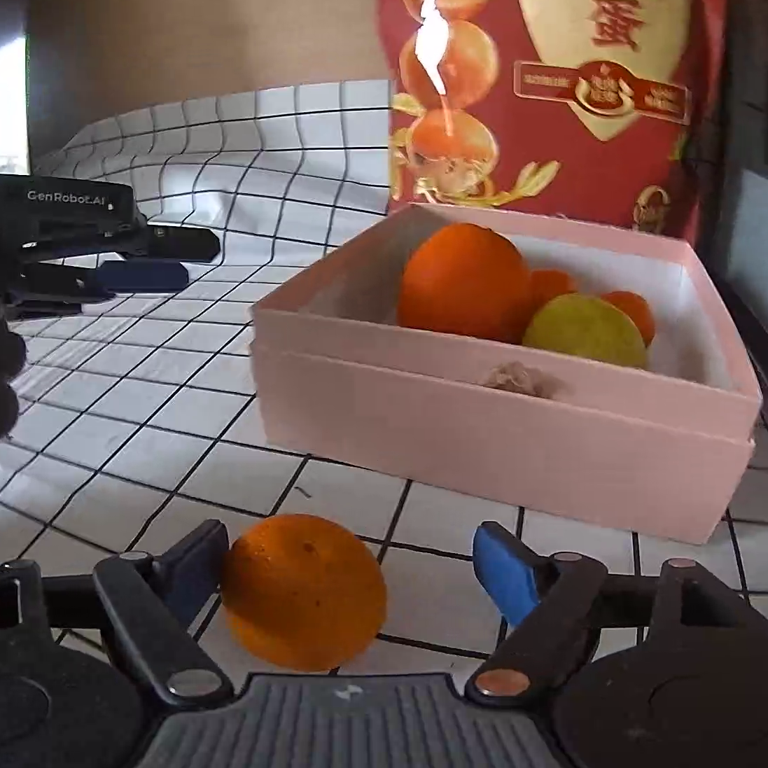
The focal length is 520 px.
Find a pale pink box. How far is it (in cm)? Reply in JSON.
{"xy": [636, 451], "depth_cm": 16.0}
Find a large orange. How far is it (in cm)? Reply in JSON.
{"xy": [302, 583], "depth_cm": 11.3}
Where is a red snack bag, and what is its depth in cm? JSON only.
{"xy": [559, 65], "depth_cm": 26.7}
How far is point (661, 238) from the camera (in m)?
0.277
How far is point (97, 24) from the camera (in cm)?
44.9
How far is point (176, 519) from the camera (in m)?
0.204
